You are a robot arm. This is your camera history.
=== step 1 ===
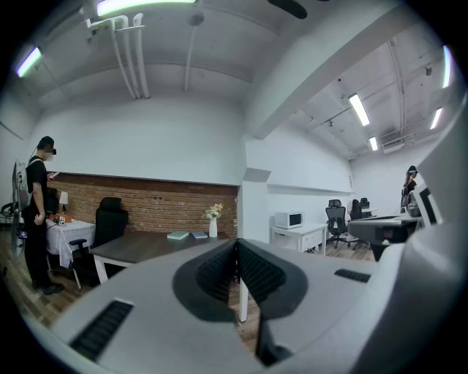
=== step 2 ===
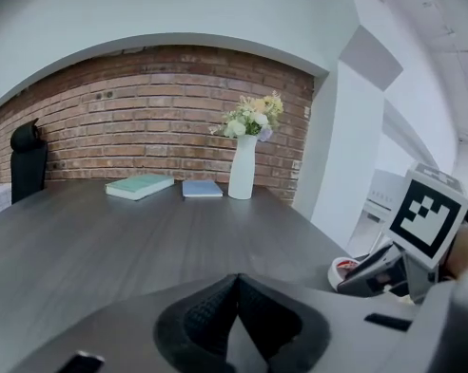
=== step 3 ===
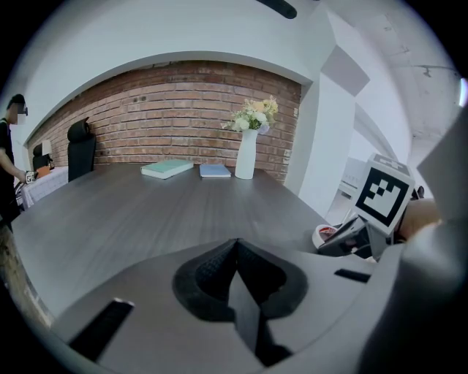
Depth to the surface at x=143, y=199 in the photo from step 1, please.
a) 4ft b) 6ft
a) 4ft
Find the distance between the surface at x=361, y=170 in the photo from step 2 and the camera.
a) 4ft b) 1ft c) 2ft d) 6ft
c) 2ft
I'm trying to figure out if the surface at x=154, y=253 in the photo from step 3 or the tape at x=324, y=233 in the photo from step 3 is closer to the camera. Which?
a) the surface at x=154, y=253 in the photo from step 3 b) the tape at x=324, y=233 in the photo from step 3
a) the surface at x=154, y=253 in the photo from step 3
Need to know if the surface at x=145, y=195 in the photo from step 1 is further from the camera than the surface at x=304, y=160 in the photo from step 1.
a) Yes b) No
b) No
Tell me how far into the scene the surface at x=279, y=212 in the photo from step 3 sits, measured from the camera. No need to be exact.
1ft
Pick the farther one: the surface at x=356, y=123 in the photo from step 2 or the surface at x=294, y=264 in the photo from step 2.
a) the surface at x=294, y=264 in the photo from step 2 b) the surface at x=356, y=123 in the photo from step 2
b) the surface at x=356, y=123 in the photo from step 2
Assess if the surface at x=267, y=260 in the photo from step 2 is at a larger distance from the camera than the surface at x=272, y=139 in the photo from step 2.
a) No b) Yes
a) No
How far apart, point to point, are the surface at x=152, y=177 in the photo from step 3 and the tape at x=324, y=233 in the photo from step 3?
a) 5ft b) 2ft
b) 2ft
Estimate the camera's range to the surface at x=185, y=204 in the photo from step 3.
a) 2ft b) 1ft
b) 1ft
